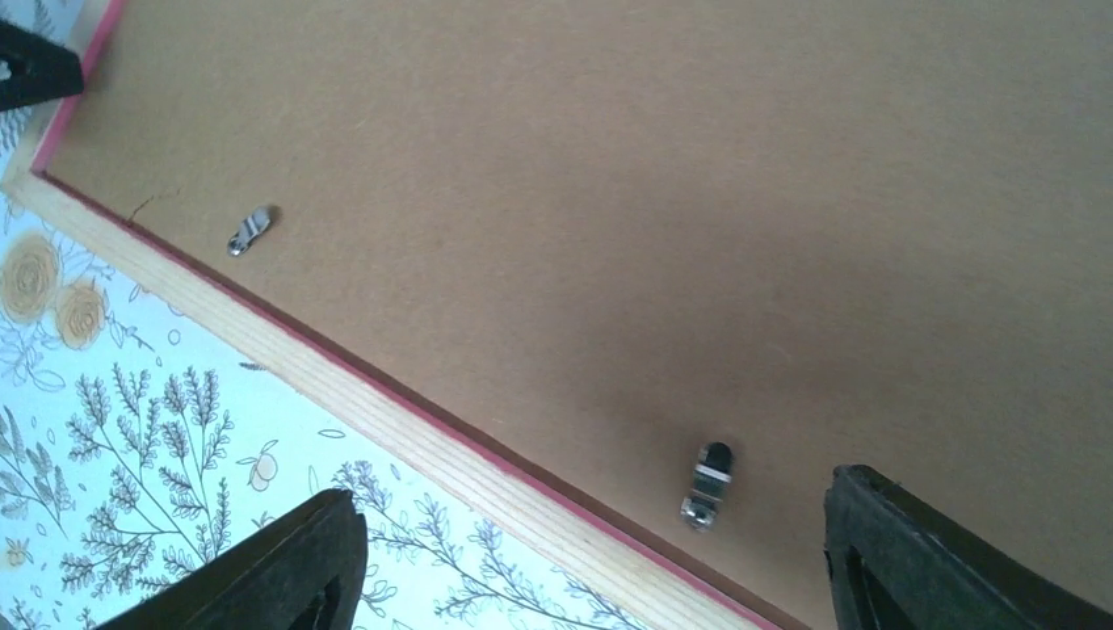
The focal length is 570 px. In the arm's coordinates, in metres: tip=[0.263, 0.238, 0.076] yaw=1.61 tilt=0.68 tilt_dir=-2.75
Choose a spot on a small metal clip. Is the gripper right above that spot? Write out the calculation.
Small metal clip: at (717, 458)
Spot straight below the gripper: (636, 483)
Error right in the picture ≈ 0.022 m
Error up in the picture ≈ 0.007 m
Picture right, in the arm's axes = (cos(yaw), sin(yaw)) = (cos(1.61), sin(1.61)) = (-0.039, 0.999)
Picture up, in the arm's axes = (-sin(yaw), cos(yaw)) = (-0.999, -0.039)
Move = error right × picture right + error up × picture up = 0.022 × (-0.039, 0.999) + 0.007 × (-0.999, -0.039) = (-0.008, 0.022) m
Goal = tip + move = (0.263, 0.238) + (-0.008, 0.022) = (0.255, 0.260) m
Distance to move = √((-0.008)² + 0.022²) = 0.023 m
Lined up (within 0.02 m)? 0.023 ≥ 0.02, so no
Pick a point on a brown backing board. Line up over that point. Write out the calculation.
Brown backing board: at (673, 223)
Spot straight below the gripper: (636, 483)
Error right in the picture ≈ 0.014 m
Error up in the picture ≈ 0.073 m
Picture right, in the arm's axes = (cos(yaw), sin(yaw)) = (cos(1.61), sin(1.61)) = (-0.039, 0.999)
Picture up, in the arm's axes = (-sin(yaw), cos(yaw)) = (-0.999, -0.039)
Move = error right × picture right + error up × picture up = 0.014 × (-0.039, 0.999) + 0.073 × (-0.999, -0.039) = (-0.073, 0.011) m
Goal = tip + move = (0.263, 0.238) + (-0.073, 0.011) = (0.190, 0.249) m
Distance to move = √((-0.073)² + 0.011²) = 0.074 m
Lined up before moving (within 0.02 m)? 0.074 ≥ 0.02, so no
